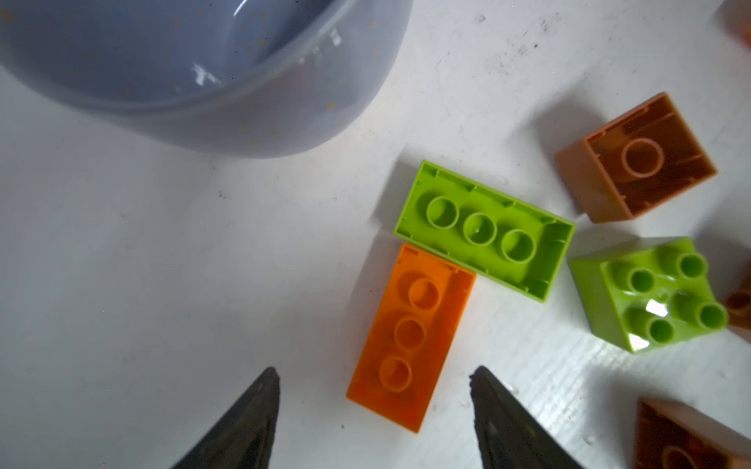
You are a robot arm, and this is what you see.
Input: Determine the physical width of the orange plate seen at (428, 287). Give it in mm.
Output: approx. 32 millimetres
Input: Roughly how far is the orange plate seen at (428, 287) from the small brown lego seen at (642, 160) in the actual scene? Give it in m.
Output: approx. 0.090 metres
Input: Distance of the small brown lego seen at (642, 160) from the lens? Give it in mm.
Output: approx. 97 millimetres
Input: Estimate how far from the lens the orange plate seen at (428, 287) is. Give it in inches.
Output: approx. 4.3 inches
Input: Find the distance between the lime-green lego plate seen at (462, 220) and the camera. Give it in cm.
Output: approx. 11.0 centimetres
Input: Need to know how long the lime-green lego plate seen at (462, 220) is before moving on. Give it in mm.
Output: approx. 64 millimetres
